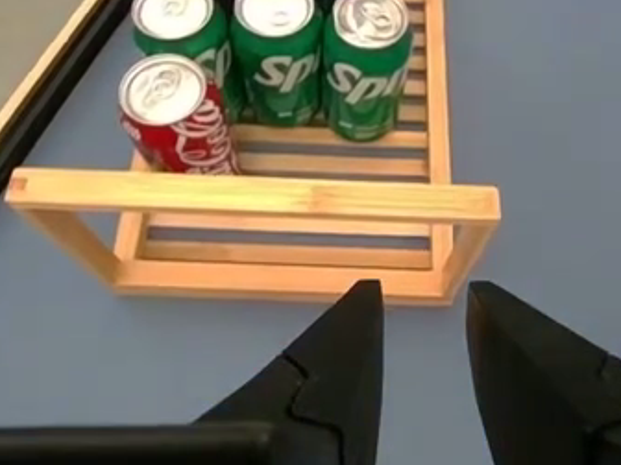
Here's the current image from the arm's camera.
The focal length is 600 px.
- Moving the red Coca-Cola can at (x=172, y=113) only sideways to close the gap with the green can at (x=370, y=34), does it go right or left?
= right
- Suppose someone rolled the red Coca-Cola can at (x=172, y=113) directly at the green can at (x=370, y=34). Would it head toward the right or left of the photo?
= right
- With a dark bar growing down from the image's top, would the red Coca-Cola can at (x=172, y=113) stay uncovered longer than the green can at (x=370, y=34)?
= yes
